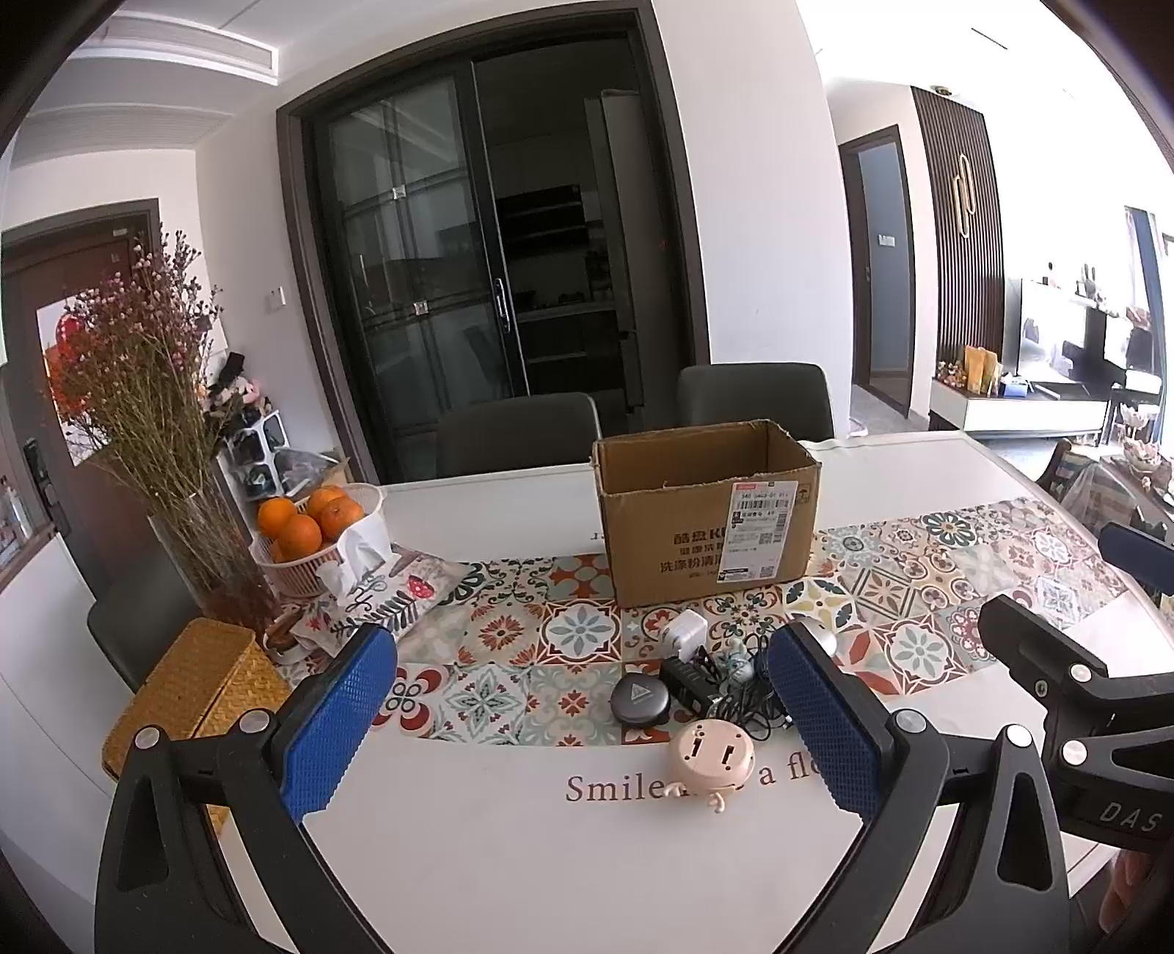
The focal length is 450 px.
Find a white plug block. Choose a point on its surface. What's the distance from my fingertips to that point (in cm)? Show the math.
Where the fingertips would meet: pixel (581, 616), depth ≈ 13.1 cm
White plug block: pixel (682, 634), depth ≈ 40.7 cm
Forward = object depth − fingertip depth = 40.7 − 13.1 = 27.6 cm
Right of the fingertips ≈ 9.5 cm
Down from the fingertips ≈ 9.3 cm
Distance = √(forward² + right² + down²) = √(27.6² + 9.5² + 9.3²) = 30.6 cm
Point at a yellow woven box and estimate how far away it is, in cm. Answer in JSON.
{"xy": [213, 674], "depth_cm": 34.1}
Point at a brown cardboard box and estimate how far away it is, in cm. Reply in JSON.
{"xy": [682, 541], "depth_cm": 46.4}
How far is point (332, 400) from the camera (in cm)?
171.4
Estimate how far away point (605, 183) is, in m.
1.47
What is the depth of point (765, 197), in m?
1.23
